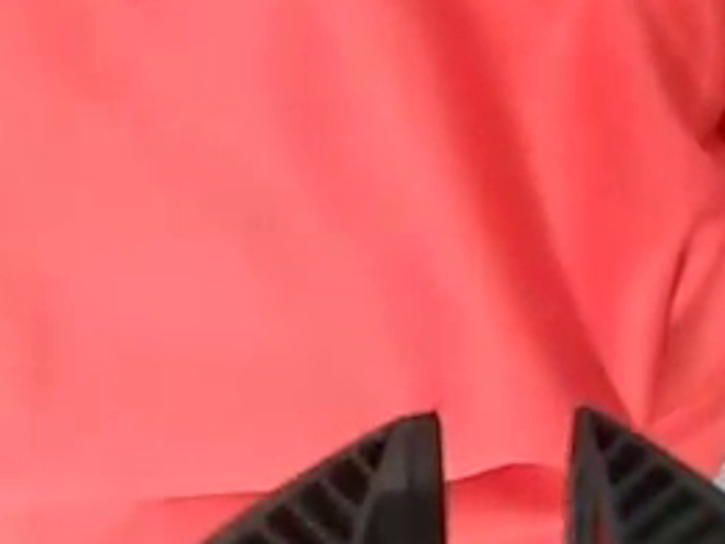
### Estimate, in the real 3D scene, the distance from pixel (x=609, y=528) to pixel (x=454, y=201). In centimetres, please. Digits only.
8.6

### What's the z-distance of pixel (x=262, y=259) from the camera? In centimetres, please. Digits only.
19.8

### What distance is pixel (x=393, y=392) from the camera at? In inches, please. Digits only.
7.7

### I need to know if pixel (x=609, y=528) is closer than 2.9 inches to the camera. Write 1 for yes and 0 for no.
0

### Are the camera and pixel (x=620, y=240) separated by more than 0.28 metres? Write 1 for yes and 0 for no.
0

